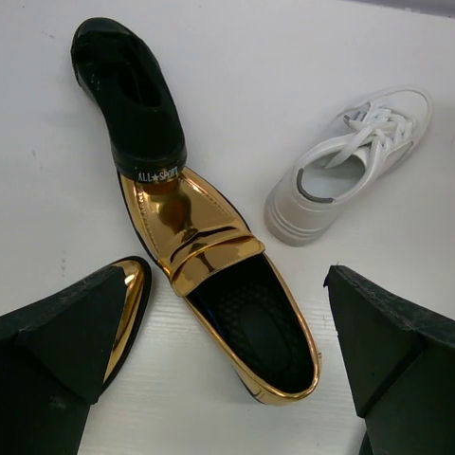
Q1. In the wrist camera image, does the white sneaker need to be moved right or left to be at the shiny gold pointed shoe near <215, 264>?
A1. left

Q2. To get to the black shoe near <117, 68>, must the white sneaker move right or left in the picture?
A2. left

Q3. In the robot's view, is the shiny gold pointed shoe near <215, 264> narrower than 0.036 m? (yes/no)
A3. no

Q4. With the black shoe near <117, 68> as the fixed target, is the shiny gold pointed shoe near <215, 264> moved down or up in the image?
A4. up

Q5. I'm curious, is the black shoe near <117, 68> wider than 0.03 m? (yes/no)
A5. yes

Q6. To get to the shiny gold pointed shoe near <215, 264>, does the white sneaker need to travel up or down in the frame?
A6. down

